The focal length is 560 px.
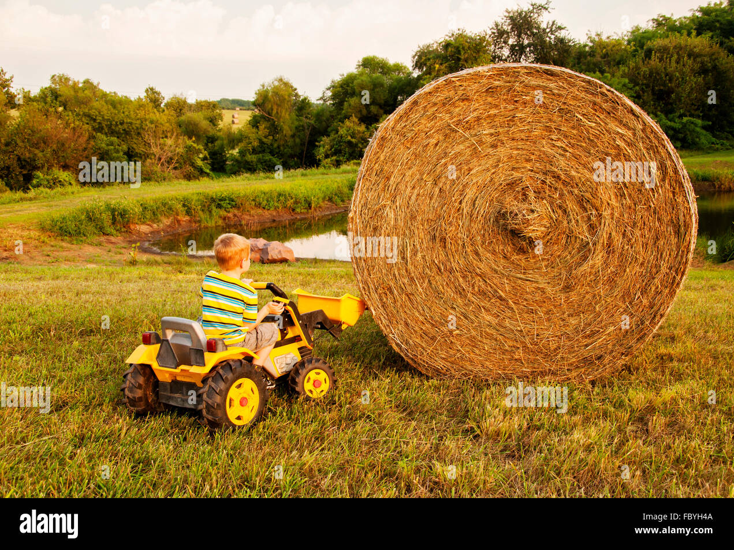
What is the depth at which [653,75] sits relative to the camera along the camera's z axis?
35027mm

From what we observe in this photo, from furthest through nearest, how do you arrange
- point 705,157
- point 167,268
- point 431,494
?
point 705,157 → point 167,268 → point 431,494

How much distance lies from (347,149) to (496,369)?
33.1 metres

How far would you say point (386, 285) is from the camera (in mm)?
4758

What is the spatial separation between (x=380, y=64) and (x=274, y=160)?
16196 mm

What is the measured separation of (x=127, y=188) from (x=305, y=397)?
21.8m

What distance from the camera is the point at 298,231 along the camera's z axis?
19.6m

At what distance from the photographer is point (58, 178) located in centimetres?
2351

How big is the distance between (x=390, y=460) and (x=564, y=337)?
7.07 ft

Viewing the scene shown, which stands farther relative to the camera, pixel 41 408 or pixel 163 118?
pixel 163 118

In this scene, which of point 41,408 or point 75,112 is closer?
point 41,408

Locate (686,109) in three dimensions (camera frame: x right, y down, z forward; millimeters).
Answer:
(19544, -10093, 33967)

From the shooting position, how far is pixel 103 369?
188 inches

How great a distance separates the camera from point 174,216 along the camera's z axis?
1918 cm

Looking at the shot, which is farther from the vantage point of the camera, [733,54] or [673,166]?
[733,54]

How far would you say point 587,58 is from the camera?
39648 millimetres

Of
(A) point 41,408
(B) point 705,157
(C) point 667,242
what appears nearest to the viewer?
(A) point 41,408

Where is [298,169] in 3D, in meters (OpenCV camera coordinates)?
(-4.03, -6.21, 32.81)

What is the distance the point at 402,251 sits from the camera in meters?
4.75

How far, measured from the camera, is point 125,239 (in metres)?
16.5

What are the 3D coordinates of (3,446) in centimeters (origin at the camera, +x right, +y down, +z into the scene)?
(-222, 105, 338)

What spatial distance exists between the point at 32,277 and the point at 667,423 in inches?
368

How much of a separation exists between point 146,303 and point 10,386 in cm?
286
